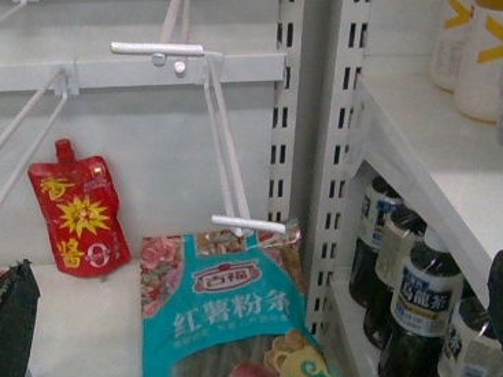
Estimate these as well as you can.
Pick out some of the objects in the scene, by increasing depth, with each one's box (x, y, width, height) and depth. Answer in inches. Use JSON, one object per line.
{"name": "dark beverage bottle", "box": [363, 206, 63, 144], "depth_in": 22.3}
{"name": "dark beverage bottle", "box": [348, 177, 55, 130], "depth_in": 24.8}
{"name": "red snack bag", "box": [27, 138, 103, 140], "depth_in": 25.5}

